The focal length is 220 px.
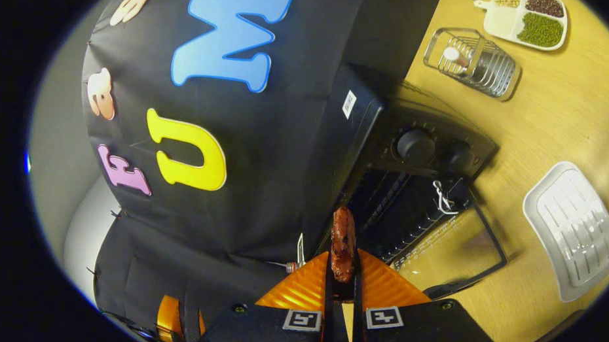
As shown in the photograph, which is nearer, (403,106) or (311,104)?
(403,106)

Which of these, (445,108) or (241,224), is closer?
(445,108)

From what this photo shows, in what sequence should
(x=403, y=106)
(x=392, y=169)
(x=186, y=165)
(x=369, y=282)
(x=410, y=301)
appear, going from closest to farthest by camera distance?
(x=410, y=301), (x=369, y=282), (x=403, y=106), (x=392, y=169), (x=186, y=165)

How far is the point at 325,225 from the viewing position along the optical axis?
0.28 metres

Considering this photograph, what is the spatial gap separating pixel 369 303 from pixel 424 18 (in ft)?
1.79

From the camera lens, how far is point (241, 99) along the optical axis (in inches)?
18.59

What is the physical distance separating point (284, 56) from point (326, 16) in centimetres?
13.9

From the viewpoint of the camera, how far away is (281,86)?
17.45 inches

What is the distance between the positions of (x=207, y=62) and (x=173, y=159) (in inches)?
15.34

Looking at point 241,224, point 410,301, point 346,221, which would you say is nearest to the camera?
point 410,301

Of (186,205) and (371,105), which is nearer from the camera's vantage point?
(371,105)

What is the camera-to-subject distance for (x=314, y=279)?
0.324 feet

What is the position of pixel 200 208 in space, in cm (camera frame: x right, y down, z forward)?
(-43.0, 17.5, 76.6)

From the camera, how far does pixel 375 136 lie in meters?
0.18

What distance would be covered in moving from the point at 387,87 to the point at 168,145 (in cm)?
66.4

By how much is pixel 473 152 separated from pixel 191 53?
0.61 meters

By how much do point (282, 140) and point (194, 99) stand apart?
0.926ft

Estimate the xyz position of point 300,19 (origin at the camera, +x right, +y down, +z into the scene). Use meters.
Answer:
(-0.027, -0.362, 0.331)

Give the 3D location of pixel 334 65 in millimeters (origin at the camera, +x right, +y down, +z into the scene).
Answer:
(57, -260, 394)

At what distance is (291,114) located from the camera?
0.49m

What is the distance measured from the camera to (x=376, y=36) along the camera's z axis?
0.34 meters

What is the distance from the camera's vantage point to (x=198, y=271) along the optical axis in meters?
0.87

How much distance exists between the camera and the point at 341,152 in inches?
9.43
